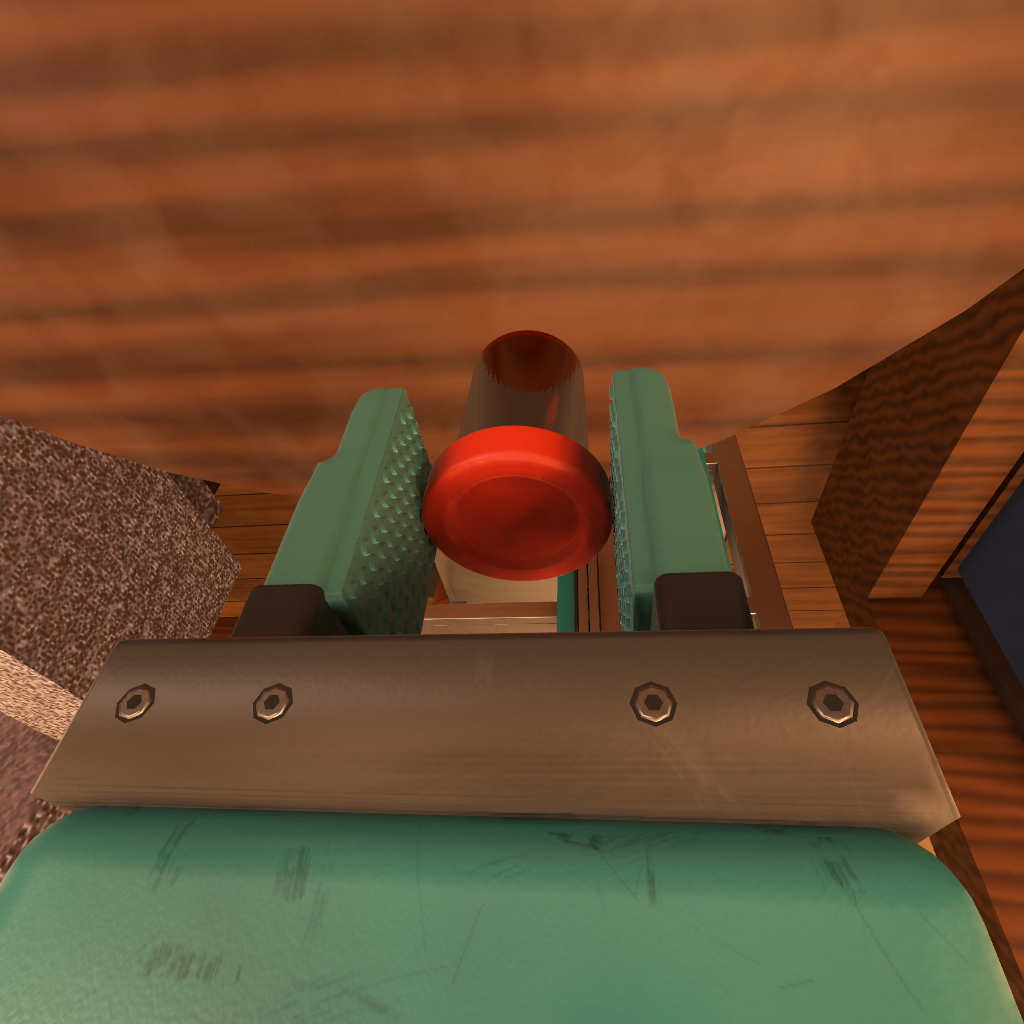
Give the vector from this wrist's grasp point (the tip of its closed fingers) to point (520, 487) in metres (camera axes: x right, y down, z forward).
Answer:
(0.000, 0.010, -0.015)

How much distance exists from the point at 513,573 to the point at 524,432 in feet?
0.122

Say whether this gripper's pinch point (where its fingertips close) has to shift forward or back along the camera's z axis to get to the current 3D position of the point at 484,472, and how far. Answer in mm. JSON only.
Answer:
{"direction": "back", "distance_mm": 20}

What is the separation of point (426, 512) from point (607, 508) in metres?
0.037

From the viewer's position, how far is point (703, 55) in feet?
0.600

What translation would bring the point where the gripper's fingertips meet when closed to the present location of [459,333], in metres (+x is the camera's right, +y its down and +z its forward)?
(-0.025, -0.067, 0.132)

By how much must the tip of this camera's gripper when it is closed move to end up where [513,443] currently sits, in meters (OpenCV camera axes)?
(-0.001, 0.002, -0.022)

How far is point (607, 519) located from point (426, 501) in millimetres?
37

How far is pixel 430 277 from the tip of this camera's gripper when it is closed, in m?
0.145

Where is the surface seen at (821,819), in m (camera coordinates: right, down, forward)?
(0.028, 0.028, 0.053)

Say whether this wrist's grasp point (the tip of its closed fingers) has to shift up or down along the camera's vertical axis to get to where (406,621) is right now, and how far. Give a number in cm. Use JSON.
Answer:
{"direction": "down", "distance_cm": 3.6}

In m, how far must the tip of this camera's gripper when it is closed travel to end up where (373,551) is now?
0.046

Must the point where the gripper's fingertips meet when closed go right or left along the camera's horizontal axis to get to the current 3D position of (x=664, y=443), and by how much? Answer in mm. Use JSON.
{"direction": "right", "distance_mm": 24}

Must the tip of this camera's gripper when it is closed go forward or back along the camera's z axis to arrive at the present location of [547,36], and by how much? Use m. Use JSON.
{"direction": "forward", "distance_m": 0.051}

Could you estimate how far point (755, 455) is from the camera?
1.357 meters

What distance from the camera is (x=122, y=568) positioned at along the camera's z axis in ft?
2.058

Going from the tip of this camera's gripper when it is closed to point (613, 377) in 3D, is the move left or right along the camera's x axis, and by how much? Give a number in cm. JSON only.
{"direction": "right", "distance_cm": 1.8}

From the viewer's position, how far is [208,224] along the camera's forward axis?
0.232 m

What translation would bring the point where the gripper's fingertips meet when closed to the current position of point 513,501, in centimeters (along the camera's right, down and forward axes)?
(-0.1, 1.3, -1.2)

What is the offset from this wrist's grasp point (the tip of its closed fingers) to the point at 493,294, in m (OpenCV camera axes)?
(-0.009, -0.079, 0.117)
